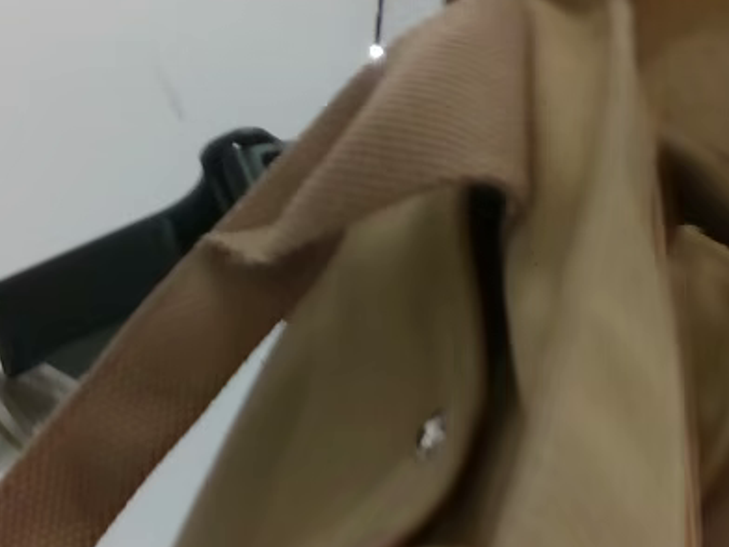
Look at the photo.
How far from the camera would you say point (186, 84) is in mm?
Point (186, 84) has a depth from the camera of 868mm.
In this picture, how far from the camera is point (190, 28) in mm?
Point (190, 28) appears at a camera distance of 872mm.
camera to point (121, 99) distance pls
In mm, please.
The estimated depth of point (121, 99) from the camera is 837mm.
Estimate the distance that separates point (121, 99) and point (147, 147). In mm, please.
Between point (121, 99) and point (147, 147), the distance is 38mm.
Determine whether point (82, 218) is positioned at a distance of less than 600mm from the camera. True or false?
False.
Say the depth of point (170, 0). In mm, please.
The depth of point (170, 0) is 864mm.
